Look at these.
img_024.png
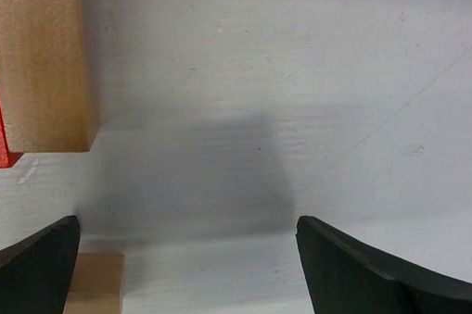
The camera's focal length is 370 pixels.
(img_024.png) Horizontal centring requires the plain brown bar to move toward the right.
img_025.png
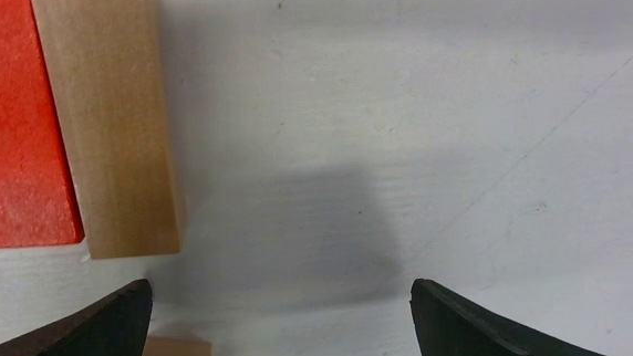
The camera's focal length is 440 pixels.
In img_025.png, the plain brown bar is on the left.
